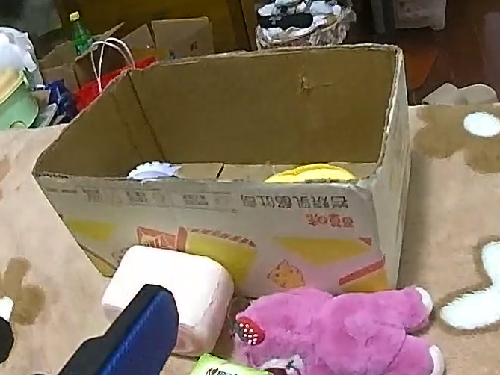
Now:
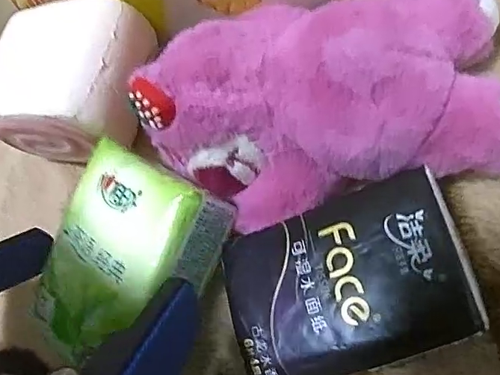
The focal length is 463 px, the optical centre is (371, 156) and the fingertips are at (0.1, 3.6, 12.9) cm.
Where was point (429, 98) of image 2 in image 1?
[392, 346]
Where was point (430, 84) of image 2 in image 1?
[393, 340]
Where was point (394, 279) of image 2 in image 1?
out of view
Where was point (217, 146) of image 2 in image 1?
[284, 358]
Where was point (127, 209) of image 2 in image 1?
out of view
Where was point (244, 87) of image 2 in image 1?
[301, 332]
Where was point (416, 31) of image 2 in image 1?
[388, 314]
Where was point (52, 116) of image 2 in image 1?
[179, 323]
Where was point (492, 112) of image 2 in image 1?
[422, 355]
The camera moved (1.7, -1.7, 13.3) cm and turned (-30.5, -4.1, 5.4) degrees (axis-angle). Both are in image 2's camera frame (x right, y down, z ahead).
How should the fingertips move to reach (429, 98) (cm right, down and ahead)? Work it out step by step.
Match in image 1: (392, 346)
Lens distortion: too large to triangulate
Estimated depth ≈ 11.1 cm
Right of the camera = (x - centre x) × depth / focal length = (429 - 371) × 11.1 / 463 = 1.4 cm
Down from the camera = (y - centre y) × depth / focal length = (98 - 156) × 11.1 / 463 = -1.4 cm
Offset = (right, down, depth) - fingertips = (1.4, -1.4, 11.1) - (0.1, 3.6, 12.9) = (1.3, -5.0, -1.8) cm
Between the fingers? no
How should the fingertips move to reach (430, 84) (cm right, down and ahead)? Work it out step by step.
Match in image 1: (393, 340)
Lens distortion: too large to triangulate
Estimated depth ≈ 11.2 cm
Right of the camera = (x - centre x) × depth / focal length = (430 - 371) × 11.2 / 463 = 1.4 cm
Down from the camera = (y - centre y) × depth / focal length = (84 - 156) × 11.2 / 463 = -1.7 cm
Offset = (right, down, depth) - fingertips = (1.4, -1.7, 11.2) - (0.1, 3.6, 12.9) = (1.3, -5.3, -1.7) cm
Between the fingers? no
